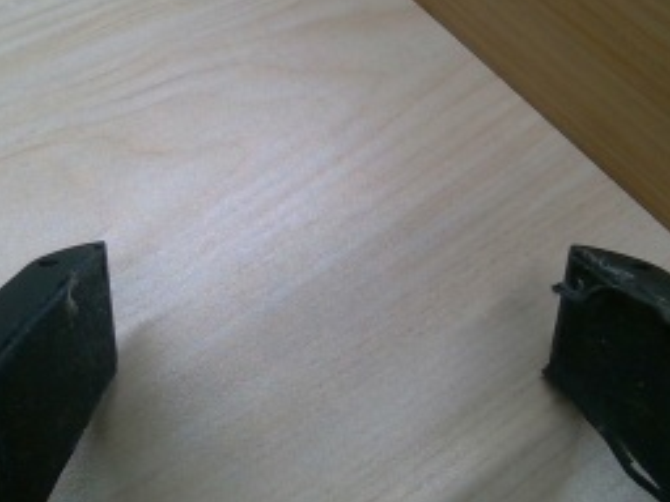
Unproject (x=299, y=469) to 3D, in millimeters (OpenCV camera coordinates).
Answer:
(-6, 35, 92)

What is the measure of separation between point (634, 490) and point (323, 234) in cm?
6.8

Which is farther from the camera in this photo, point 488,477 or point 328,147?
point 328,147

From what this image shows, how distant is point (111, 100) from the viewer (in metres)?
0.126

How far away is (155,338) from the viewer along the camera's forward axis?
0.101 metres

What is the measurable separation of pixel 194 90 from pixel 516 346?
88mm

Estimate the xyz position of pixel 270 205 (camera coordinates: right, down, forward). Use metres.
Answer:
(-0.013, -0.009, 0.116)

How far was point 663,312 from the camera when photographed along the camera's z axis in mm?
71

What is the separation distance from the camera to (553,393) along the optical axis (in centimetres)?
10.1

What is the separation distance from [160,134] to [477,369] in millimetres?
81

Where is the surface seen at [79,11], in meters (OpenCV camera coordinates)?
(-0.065, -0.061, 0.140)

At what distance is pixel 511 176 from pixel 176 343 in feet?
0.251

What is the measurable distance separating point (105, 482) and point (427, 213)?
0.077 meters

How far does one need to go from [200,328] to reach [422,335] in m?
0.040

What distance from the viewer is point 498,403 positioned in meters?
0.100

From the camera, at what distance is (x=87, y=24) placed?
0.452 feet

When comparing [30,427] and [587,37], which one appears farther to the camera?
[587,37]

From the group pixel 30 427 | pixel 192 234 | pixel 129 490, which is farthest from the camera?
pixel 192 234

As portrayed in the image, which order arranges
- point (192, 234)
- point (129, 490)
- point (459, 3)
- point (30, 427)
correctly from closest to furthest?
point (30, 427), point (129, 490), point (192, 234), point (459, 3)

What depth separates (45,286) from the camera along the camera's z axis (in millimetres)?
72

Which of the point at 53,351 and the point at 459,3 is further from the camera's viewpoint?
the point at 459,3

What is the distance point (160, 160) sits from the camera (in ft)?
0.390

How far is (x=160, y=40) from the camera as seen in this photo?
136mm
